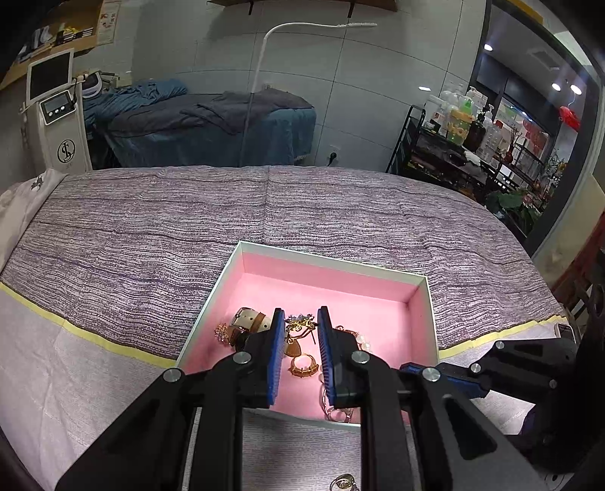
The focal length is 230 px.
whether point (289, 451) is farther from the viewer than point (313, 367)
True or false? False.
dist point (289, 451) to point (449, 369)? 136 mm.
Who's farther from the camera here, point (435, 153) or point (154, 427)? Point (435, 153).
